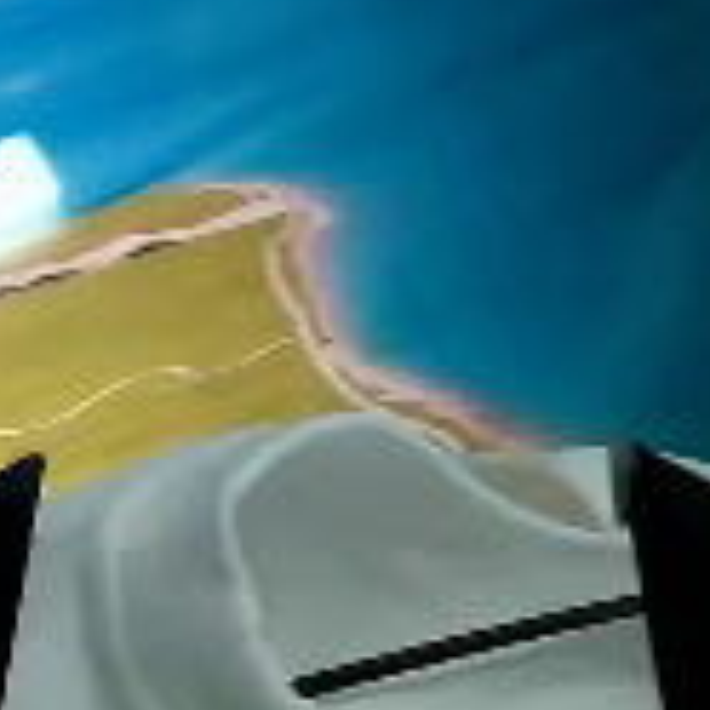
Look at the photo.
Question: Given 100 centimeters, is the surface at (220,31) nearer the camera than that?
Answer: Yes

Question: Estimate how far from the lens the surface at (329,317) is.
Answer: 71.4 centimeters

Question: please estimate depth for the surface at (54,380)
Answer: 63.1 centimeters

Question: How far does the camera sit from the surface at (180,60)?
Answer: 71.7 centimeters

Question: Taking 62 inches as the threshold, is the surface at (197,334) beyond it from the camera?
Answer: No

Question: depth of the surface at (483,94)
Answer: 80.9 centimeters

